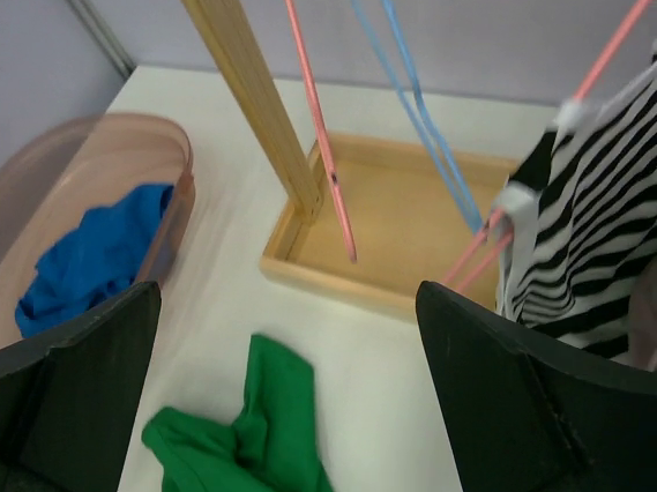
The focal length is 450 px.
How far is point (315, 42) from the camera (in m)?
0.739
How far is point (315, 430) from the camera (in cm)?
53.1
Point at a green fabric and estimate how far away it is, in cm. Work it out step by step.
Location: (260, 459)
Endpoints: (147, 446), (314, 416)
Size in pixels = sqrt((314 - 147)^2 + (446 - 416)^2) = 170 px
Physical size ≈ 19.1 cm
Distance = focal length * physical size / size in pixels = 450 * 19.1 / 170 = 50.6 cm
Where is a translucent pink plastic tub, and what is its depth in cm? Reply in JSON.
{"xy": [86, 163], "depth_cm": 80.0}
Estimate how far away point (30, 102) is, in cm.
82.1
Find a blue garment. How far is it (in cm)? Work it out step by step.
Location: (94, 262)
Endpoints: (21, 333), (171, 187)
Size in pixels = sqrt((171 - 21)^2 + (333 - 187)^2) = 209 px
Physical size ≈ 30.0 cm
Distance = focal length * physical size / size in pixels = 450 * 30.0 / 209 = 64.6 cm
